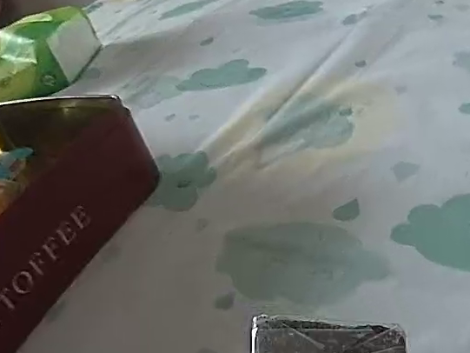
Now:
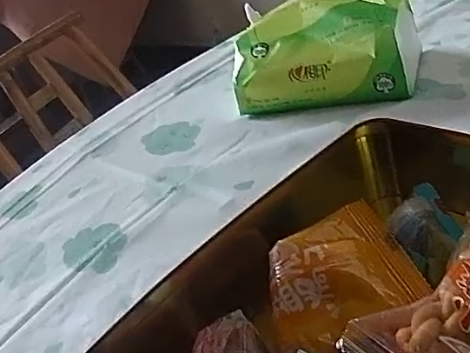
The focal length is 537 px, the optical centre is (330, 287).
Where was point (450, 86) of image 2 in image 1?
[99, 69]
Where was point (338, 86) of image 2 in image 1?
[19, 90]
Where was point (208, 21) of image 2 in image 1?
hidden
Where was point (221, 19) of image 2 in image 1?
hidden
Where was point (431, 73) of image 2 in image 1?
[95, 62]
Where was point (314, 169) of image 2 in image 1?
out of view
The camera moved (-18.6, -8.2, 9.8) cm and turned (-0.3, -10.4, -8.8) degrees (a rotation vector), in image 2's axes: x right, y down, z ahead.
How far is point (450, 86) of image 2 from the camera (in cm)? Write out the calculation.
In image 1: (99, 69)
Lens distortion: too large to triangulate
Estimated depth ~ 36.6 cm
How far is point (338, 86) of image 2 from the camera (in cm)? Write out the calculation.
In image 1: (19, 90)
Lens distortion: too large to triangulate
Estimated depth ~ 36.2 cm
